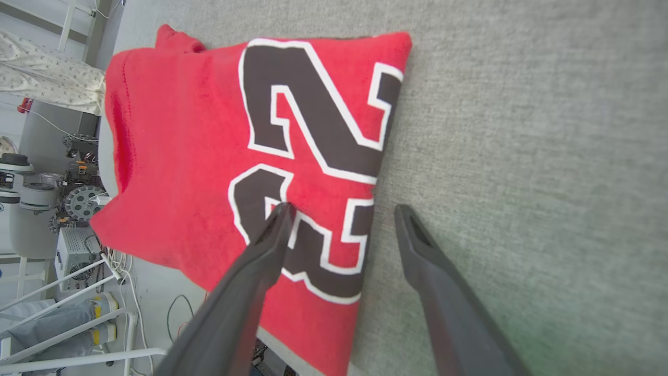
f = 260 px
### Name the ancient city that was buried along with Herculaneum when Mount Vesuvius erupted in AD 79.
The city was Pompeii.

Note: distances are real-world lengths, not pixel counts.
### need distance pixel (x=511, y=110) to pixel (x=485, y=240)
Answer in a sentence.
Measured point to point, pixel (x=511, y=110) and pixel (x=485, y=240) are 1.7 inches apart.

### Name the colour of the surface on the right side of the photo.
The surface is grey.

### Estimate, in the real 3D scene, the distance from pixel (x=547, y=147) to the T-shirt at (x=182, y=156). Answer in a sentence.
The direct distance between pixel (x=547, y=147) and the T-shirt at (x=182, y=156) works out to 6.7 inches.

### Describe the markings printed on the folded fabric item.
It has large, bold, dark characters with white outlines that look like sports jersey numbers.

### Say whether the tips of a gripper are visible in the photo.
Yes, two dark gripper fingers can be seen at the bottom of the photo.

